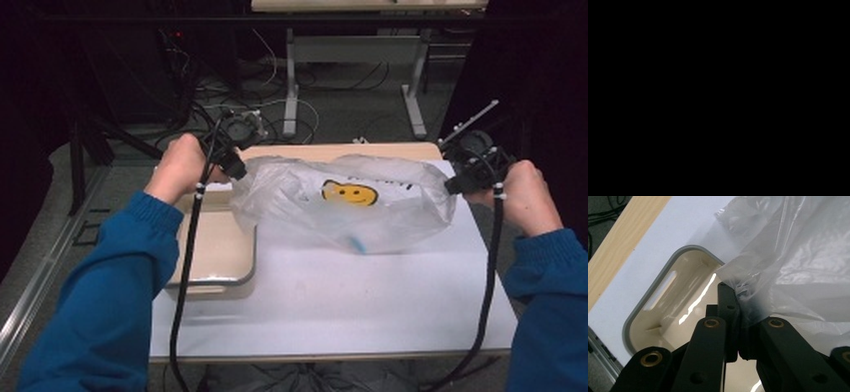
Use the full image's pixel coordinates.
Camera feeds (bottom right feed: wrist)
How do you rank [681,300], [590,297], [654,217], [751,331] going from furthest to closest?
[590,297] → [654,217] → [681,300] → [751,331]

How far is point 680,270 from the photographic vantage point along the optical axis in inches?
11.52

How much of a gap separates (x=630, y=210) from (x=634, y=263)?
13.0 centimetres

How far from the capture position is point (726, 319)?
0.277 ft

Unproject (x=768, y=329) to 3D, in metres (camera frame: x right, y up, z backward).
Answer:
(0.020, -0.014, -0.072)

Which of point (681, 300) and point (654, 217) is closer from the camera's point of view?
point (681, 300)

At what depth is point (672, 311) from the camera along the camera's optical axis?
34.9 cm

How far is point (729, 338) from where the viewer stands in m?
0.083

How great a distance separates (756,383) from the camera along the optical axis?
1.009 ft

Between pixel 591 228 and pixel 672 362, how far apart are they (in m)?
1.541

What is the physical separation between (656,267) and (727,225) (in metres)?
0.160

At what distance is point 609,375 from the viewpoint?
111.0cm

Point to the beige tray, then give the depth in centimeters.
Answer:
[669, 306], 34.2 centimeters

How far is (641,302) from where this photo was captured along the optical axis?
0.886 ft

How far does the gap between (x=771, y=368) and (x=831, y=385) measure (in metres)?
0.025

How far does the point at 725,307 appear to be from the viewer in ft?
0.287

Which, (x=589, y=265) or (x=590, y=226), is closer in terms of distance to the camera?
(x=589, y=265)

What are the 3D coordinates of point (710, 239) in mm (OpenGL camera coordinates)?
(-16, 101, -337)
